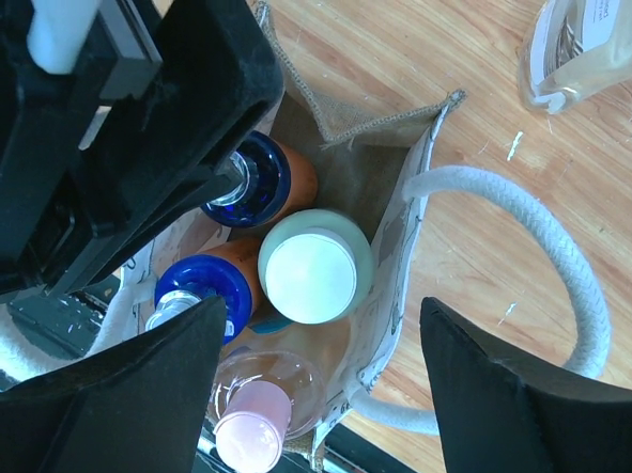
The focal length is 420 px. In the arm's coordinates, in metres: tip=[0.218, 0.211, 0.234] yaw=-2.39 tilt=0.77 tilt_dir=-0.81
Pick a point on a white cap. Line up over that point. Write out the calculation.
White cap: at (310, 277)
Spot straight below the gripper: (327, 280)
Offset right in the picture ≈ -0.009 m
Offset up in the picture ≈ 0.001 m
Picture right, in the arm's axes = (cos(yaw), sin(yaw)) = (cos(-2.39), sin(-2.39)) = (-0.731, -0.683)
Picture up, in the arm's axes = (-sin(yaw), cos(yaw)) = (0.683, -0.731)
Move = offset right × picture right + offset up × picture up = -0.009 × (-0.731, -0.683) + 0.001 × (0.683, -0.731) = (0.007, 0.005) m
New position = tip + move = (0.218, 0.211) + (0.007, 0.005) = (0.225, 0.216) m
Length of the move = √(0.007² + 0.005²) = 0.009 m
Already lined up (within 0.02 m)? 0.009 < 0.02, so yes
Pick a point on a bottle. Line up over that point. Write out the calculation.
Bottle: at (585, 45)
Spot straight below the gripper: (327, 280)
Offset right in the picture ≈ 0.152 m
Offset up in the picture ≈ 0.135 m
Picture right, in the arm's axes = (cos(yaw), sin(yaw)) = (cos(-2.39), sin(-2.39)) = (-0.731, -0.683)
Picture up, in the arm's axes = (-sin(yaw), cos(yaw)) = (0.683, -0.731)
Move = offset right × picture right + offset up × picture up = 0.152 × (-0.731, -0.683) + 0.135 × (0.683, -0.731) = (-0.019, -0.203) m
New position = tip + move = (0.218, 0.211) + (-0.019, -0.203) = (0.199, 0.008) m
Length of the move = √((-0.019)² + (-0.203)²) = 0.204 m
Already lined up (within 0.02 m)? 0.204 ≥ 0.02, so no
